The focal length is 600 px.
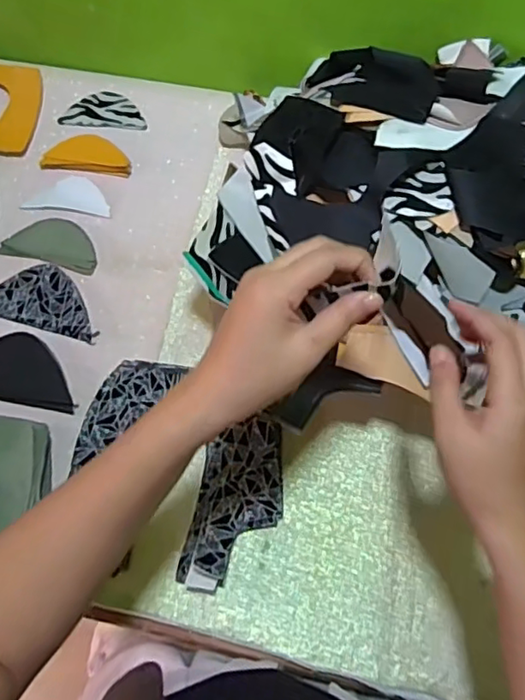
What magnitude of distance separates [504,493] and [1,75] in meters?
0.763

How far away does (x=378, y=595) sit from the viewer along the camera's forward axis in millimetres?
577

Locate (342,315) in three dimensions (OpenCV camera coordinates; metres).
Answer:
(0.044, -0.022, 0.335)

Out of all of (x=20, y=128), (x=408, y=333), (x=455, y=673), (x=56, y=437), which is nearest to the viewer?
(x=408, y=333)

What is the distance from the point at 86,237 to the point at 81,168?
0.100 metres

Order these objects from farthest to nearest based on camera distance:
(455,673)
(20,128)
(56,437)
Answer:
(20,128)
(56,437)
(455,673)

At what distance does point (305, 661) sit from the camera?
1.839ft

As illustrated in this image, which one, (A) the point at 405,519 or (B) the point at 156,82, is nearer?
(A) the point at 405,519

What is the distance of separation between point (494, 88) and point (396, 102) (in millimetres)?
112

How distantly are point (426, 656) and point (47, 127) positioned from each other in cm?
69.7

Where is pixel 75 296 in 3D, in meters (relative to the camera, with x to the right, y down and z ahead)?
(-0.206, -0.065, 0.659)

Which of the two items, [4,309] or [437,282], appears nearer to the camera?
[437,282]

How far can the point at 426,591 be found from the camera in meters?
0.577

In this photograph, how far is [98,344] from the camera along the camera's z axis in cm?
64.7

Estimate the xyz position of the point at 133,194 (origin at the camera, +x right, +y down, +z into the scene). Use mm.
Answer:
(-157, -191, 698)

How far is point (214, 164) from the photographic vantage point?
70.7cm

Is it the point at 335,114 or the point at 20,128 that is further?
the point at 20,128

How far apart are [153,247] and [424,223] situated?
0.321 m

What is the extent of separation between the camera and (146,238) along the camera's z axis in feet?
2.250

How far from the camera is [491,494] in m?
0.367

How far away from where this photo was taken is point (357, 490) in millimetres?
598

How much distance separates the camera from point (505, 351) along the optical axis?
35.7cm

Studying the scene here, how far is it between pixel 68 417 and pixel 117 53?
453mm
